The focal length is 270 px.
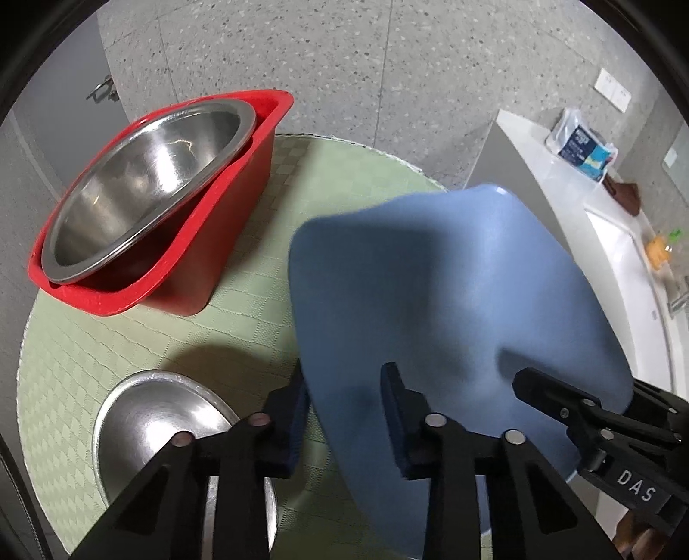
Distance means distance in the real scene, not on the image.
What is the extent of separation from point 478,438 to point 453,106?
0.86 metres

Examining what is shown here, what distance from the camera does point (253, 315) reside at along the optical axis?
0.631ft

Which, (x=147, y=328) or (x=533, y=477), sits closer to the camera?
(x=533, y=477)

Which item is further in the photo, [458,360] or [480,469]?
[458,360]

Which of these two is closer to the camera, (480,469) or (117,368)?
(480,469)

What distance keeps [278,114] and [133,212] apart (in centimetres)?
18.2

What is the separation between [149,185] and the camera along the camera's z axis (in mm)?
215

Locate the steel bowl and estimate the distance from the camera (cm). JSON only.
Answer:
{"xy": [142, 190], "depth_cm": 21.1}

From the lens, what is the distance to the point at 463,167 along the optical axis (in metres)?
0.80

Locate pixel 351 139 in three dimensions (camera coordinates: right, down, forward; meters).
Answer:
(0.027, -0.507, 0.754)

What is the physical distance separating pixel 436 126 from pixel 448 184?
0.846 ft

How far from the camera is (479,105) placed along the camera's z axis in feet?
1.88

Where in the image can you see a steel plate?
(164, 414)

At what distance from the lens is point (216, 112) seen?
7.22 inches

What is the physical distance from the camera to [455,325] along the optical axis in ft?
0.56

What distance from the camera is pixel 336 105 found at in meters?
0.64

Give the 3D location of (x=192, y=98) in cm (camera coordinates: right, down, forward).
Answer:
(-48.5, -63.8, 57.8)

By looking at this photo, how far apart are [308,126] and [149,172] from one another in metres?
0.65

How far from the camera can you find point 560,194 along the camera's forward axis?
44.1 centimetres

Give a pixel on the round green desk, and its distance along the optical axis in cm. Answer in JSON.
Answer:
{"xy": [241, 276], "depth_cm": 20.6}
